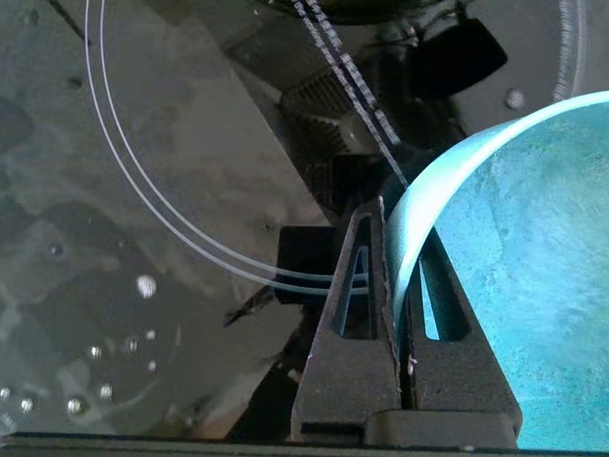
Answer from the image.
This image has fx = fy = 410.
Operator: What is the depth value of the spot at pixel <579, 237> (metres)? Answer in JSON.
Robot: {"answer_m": 0.165}
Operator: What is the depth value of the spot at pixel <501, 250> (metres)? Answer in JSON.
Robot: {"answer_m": 0.169}
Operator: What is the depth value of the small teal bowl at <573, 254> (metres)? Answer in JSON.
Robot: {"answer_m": 0.167}
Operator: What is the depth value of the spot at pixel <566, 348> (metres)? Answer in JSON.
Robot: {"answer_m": 0.170}
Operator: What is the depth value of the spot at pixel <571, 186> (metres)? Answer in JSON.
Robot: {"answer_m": 0.159}
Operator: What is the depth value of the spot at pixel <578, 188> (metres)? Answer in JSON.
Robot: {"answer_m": 0.159}
